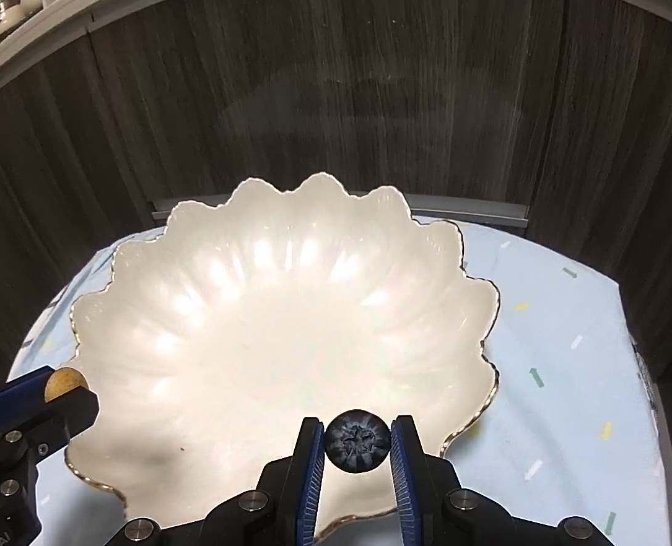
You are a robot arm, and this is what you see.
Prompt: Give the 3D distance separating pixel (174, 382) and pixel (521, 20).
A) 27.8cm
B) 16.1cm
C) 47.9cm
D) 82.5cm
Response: C)

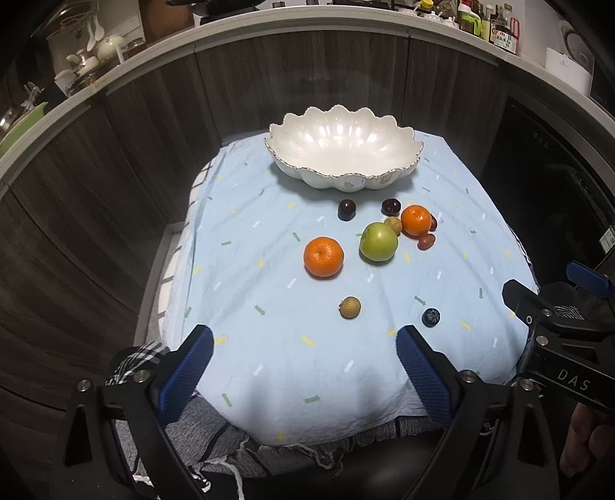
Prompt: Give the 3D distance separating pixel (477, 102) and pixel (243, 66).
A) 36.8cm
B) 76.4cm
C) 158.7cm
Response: B)

